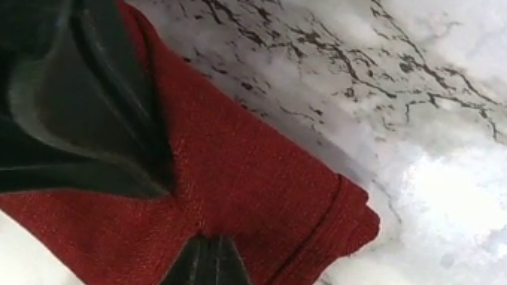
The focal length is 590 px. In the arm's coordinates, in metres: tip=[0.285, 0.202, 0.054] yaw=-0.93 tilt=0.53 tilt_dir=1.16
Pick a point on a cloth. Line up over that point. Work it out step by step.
Cloth: pixel (249, 185)
Spot straight below the gripper: (251, 185)
Error right in the image ≈ 0.008 m
Error up in the image ≈ 0.015 m
Image right, in the arm's axes = (cos(yaw), sin(yaw)) = (cos(-0.93), sin(-0.93)) = (0.598, -0.802)
Image up, in the arm's axes = (-sin(yaw), cos(yaw)) = (0.802, 0.598)
Move = error right × image right + error up × image up = 0.008 × (0.598, -0.802) + 0.015 × (0.802, 0.598) = (0.017, 0.003) m
Goal = tip + move = (0.285, 0.202) + (0.017, 0.003) = (0.302, 0.205) m
Distance to move = √(0.017² + 0.003²) = 0.017 m
Lined up before the move (within 0.02 m)? 0.017 < 0.02, so yes
